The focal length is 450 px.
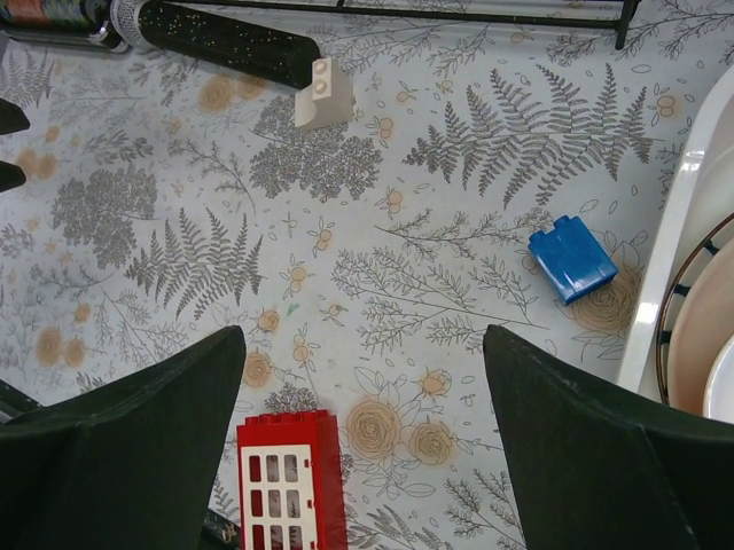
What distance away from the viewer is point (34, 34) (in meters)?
0.499

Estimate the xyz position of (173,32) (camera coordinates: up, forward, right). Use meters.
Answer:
(0.221, 0.397, -0.173)

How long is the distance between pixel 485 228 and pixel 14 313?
50.1 cm

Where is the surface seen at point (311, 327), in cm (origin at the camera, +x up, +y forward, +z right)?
(-3.5, 33.9, -4.2)

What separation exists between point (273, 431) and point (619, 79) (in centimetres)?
31.9

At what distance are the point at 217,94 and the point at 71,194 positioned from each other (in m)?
0.203

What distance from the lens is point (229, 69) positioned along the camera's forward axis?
1.351 ft

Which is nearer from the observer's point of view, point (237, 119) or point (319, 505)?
point (319, 505)

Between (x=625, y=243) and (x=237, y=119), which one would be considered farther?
(x=237, y=119)

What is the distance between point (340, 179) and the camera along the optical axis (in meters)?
0.349

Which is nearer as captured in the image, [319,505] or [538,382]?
[538,382]

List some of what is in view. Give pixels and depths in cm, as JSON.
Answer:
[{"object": "blue brick", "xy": [570, 259], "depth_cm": 24.7}, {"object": "red brick", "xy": [288, 481], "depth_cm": 29.1}]

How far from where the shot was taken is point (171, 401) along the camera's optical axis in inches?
3.75

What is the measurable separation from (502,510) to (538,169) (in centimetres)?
21.5

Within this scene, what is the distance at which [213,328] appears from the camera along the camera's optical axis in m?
0.374

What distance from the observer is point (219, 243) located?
0.385m

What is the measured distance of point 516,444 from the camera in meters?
0.118

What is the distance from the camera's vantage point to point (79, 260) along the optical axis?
0.453 meters
